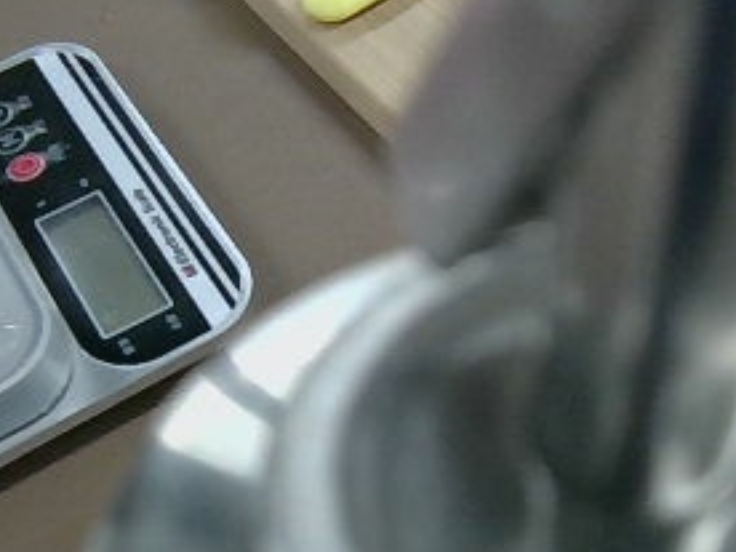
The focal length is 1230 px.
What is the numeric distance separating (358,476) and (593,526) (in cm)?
2.6

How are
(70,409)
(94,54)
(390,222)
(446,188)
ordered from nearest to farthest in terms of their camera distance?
(446,188) < (70,409) < (390,222) < (94,54)

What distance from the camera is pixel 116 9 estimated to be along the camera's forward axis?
469 millimetres

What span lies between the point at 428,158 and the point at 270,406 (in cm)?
5.2

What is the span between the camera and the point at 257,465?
0.486ft

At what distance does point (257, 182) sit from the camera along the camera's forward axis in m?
0.40

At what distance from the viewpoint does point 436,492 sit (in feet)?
0.43

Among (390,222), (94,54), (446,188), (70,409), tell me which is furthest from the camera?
(94,54)

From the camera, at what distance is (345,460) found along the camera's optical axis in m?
0.14

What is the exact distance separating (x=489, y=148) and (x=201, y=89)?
1.105 feet

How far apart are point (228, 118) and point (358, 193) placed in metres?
0.06

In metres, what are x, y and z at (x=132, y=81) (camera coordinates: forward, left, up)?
(0.442, 0.081, 0.067)

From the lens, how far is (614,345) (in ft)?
0.35

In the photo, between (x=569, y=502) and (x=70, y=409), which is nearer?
(x=569, y=502)

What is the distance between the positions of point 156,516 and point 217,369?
0.02 metres

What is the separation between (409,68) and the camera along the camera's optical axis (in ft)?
1.31

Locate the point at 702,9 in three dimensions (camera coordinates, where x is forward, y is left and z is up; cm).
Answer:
(8.2, -2.2, 1.7)

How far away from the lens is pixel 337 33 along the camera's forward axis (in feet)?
1.36

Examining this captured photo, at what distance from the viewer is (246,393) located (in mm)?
167

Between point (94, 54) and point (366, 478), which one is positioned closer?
point (366, 478)

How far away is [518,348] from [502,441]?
0.01 meters

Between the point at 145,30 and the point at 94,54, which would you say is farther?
the point at 145,30

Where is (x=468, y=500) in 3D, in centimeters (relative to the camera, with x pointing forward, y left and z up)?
(13.0, -1.1, -2.4)
